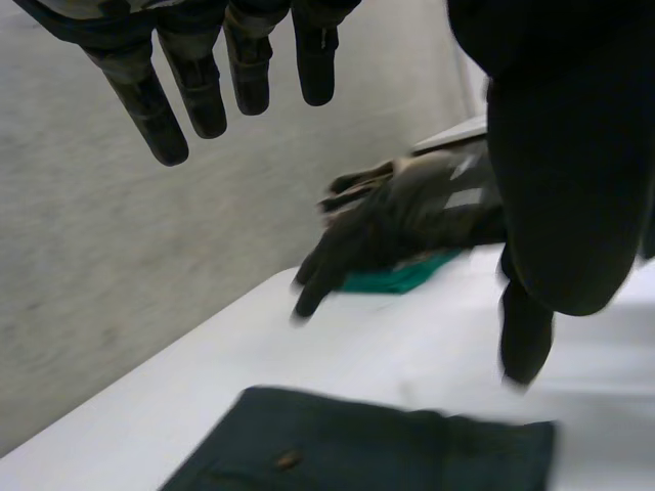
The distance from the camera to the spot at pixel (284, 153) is 106.7 centimetres.
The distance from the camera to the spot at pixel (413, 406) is 37.9 centimetres.
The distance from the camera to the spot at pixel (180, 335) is 76.7 centimetres.
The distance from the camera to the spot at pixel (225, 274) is 87.2 centimetres.
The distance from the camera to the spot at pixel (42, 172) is 60.6 centimetres.
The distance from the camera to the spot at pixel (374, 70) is 153.6 centimetres.
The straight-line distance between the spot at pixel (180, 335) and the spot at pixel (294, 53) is 83.4 centimetres.
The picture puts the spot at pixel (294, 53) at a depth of 114.0 centimetres.
